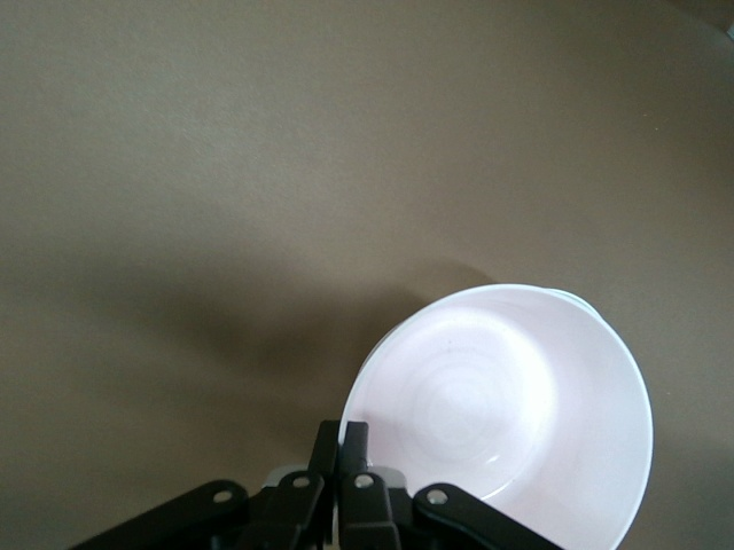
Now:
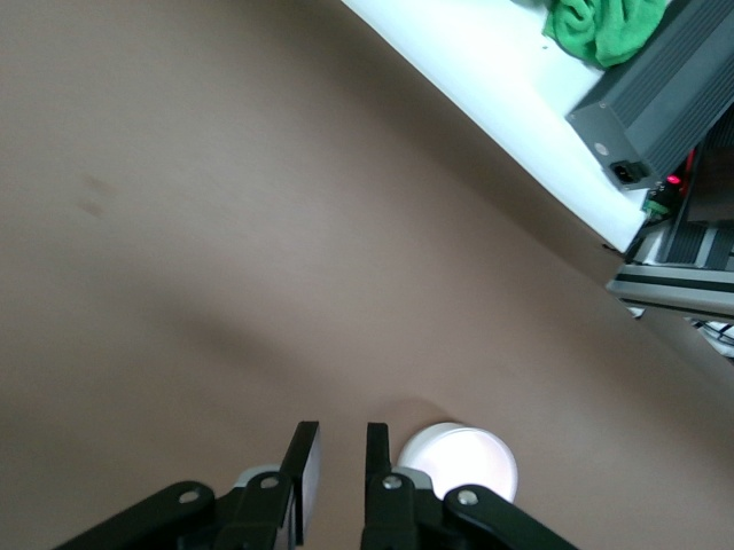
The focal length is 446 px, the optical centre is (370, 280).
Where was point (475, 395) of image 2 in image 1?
[529, 238]
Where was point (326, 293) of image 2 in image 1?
[236, 66]
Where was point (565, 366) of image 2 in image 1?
[668, 177]
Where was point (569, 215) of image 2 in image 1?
out of view
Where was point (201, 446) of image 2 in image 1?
[51, 373]
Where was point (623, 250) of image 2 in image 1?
out of view
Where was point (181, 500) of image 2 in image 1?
on the gripper
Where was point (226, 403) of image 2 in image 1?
[83, 291]
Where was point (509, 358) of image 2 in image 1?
[578, 169]
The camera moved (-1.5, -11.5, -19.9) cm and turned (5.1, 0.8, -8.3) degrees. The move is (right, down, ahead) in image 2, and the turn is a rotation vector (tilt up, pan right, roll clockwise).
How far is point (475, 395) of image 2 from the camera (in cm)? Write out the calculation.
Match in image 1: (529, 238)
Lens distortion: small
With the camera's turn undone = (529, 238) rotated by (-5.1, -0.8, 8.3) degrees = (523, 301)
Parallax in y = 301 - 395 = -94 px
Pixels from centre = 301 - 280 = 21 px
Depth = (focal length * move down - pixels from centre * move ahead) / parallax = (446 * (-11.5) - 21 * (-19.9)) / (-94) = (-5129 - (-417.9)) / (-94) = -4711.1 / (-94) = 50.1 cm
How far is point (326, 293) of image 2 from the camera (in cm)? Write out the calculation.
Match in image 1: (236, 66)
Lens distortion: small
With the camera's turn undone = (236, 66) rotated by (-5.1, -0.8, 8.3) degrees = (263, 96)
Parallax in y = 96 - 293 = -197 px
Pixels from centre = 96 - 280 = -184 px
Depth = (focal length * move down - pixels from centre * move ahead) / parallax = (446 * (-11.5) - (-184) * (-19.9)) / (-197) = (-5129 - 3661.6) / (-197) = -8790.6 / (-197) = 44.6 cm
